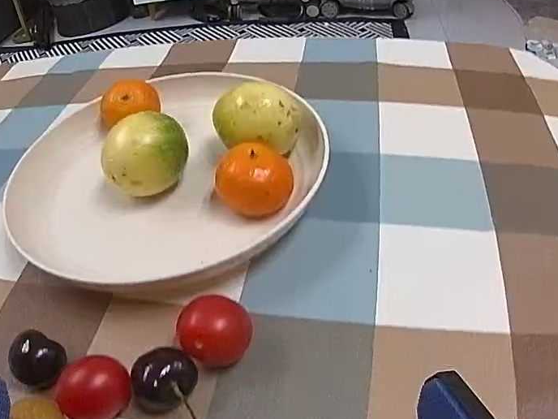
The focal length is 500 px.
To grasp the red cherry tomato seen at <215, 330>, what opening width is needed?

About 3.7 centimetres.

I want to know how far the red cherry tomato seen at <215, 330> is from the camera.

About 23.4 centimetres.

Please estimate how far the dark cherry seen at <39, 359> lies from the cream plate seen at <70, 223>.

About 12.7 centimetres.

closer one? the dark cherry seen at <39, 359> / the cream plate

The dark cherry.

